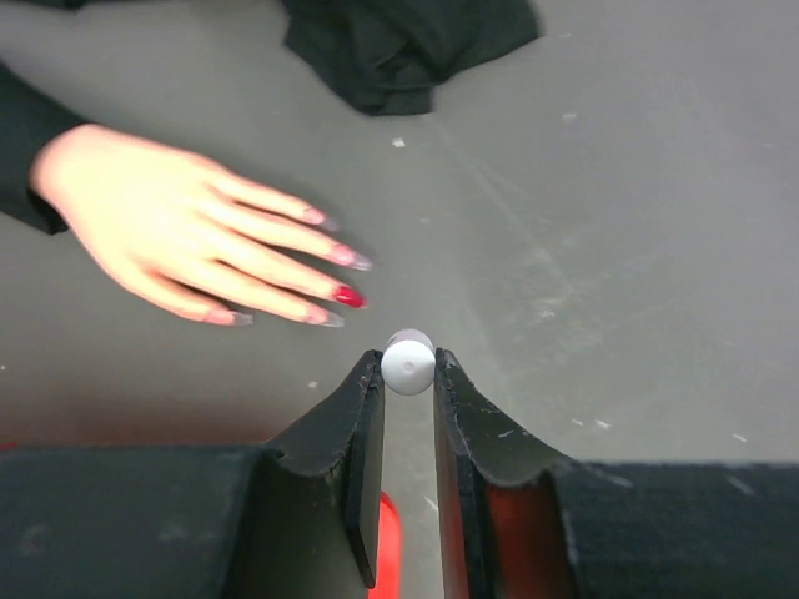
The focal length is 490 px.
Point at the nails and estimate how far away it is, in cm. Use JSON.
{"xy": [347, 298], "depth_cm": 29.3}
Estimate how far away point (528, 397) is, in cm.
31.0
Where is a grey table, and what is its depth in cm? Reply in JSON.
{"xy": [624, 248], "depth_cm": 31.7}
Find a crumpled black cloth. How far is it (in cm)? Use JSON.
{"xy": [400, 50], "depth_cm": 28.0}
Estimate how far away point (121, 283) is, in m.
0.272
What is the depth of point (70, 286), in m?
0.292
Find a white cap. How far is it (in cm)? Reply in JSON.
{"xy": [407, 360], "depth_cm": 13.6}
